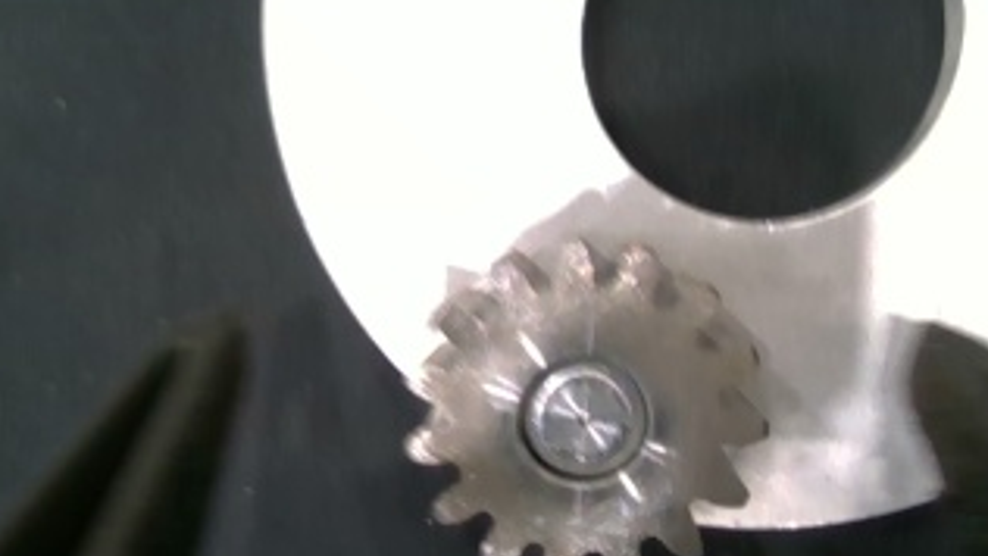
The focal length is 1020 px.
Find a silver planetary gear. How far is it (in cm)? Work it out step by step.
Pixel: (586, 382)
Edge pixels: (429, 417), (761, 417)
Size in pixels = 761 - 429 = 332 px
Actual size ≈ 3.8 cm
Distance = focal length · actual size / size in pixels = 1020 · 3.8 / 332 = 11.7 cm
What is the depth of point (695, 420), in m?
0.115
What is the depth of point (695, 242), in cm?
13.9
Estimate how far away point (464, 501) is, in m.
0.120
